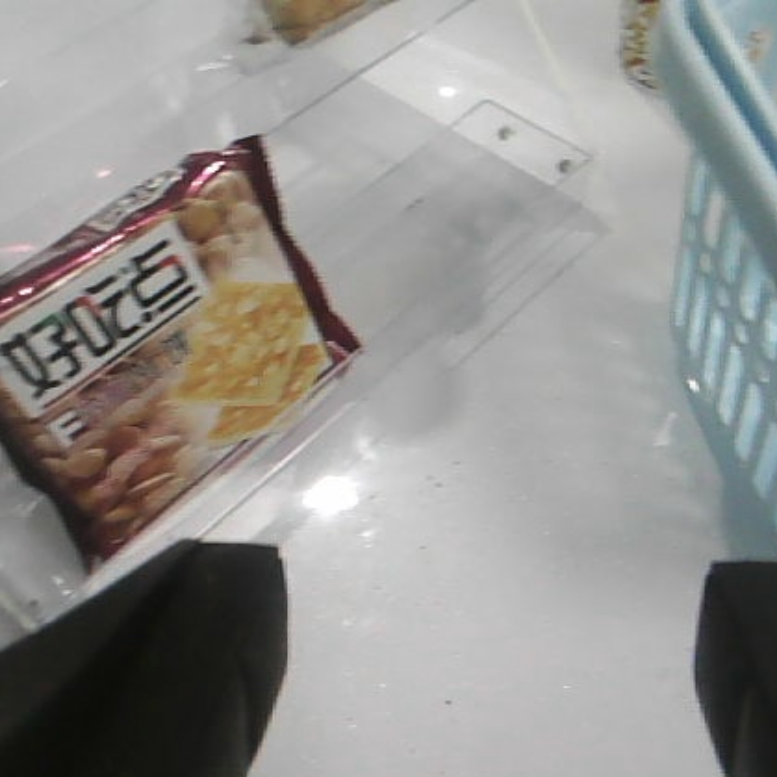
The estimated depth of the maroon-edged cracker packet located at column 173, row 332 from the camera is 35.3 centimeters.
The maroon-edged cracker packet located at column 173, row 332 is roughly 13.7 centimeters across.
